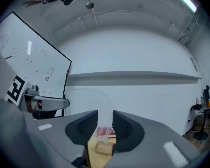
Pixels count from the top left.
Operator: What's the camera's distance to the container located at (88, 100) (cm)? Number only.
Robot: 80.3
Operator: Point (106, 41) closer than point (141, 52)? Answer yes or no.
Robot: no
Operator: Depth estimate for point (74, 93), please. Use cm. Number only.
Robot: 87.9
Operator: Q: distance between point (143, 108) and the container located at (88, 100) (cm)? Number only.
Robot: 81.7
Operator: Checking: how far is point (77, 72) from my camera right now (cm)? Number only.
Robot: 79.1
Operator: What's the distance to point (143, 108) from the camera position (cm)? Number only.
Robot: 63.6
